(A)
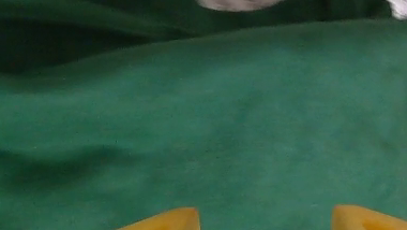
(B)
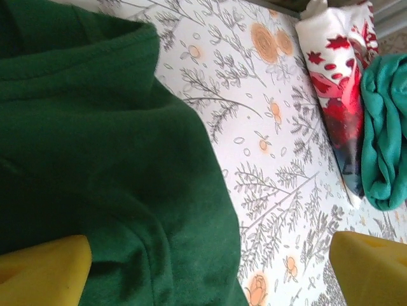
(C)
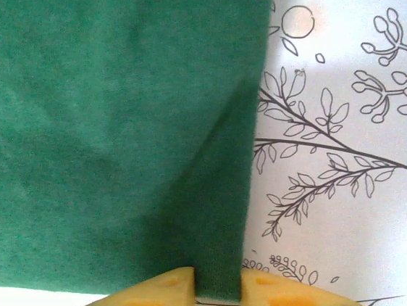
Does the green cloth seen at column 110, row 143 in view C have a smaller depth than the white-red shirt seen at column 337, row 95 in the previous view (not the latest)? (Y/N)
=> Y
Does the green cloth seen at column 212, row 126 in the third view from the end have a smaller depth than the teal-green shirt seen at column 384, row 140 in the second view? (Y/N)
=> Y
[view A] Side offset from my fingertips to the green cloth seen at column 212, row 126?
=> left by 2.2 cm
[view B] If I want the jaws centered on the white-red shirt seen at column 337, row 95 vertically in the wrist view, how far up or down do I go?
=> up by 1.4 cm
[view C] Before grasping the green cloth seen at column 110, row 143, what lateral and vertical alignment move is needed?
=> left by 3.3 cm, then up by 4.3 cm
